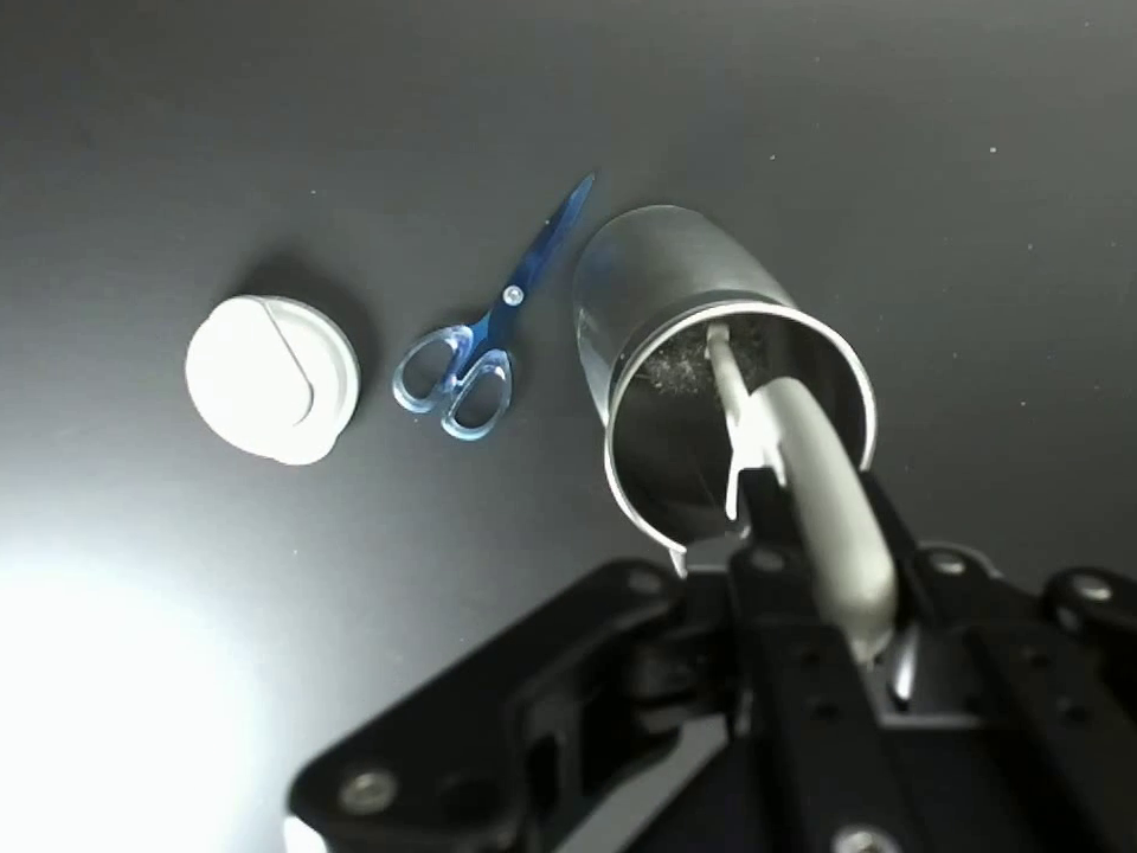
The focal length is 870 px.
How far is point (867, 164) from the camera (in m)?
0.469
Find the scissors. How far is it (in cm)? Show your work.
Location: (477, 341)
Edges: (440, 407), (562, 202)
Apparent size = √((562 − 440)² + (407 − 202)²) = 239 px
Real size ≈ 13.2 cm
Distance = focal length × real size / apparent size = 870 × 13.2 / 239 = 48.1 cm
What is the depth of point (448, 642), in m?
0.548
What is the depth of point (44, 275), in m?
0.446
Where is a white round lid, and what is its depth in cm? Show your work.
Location: (272, 371)
Edges: (236, 446), (307, 306)
Apparent size = √((307 − 236)² + (446 − 306)²) = 157 px
Real size ≈ 8.8 cm
Distance = focal length × real size / apparent size = 870 × 8.8 / 157 = 48.8 cm
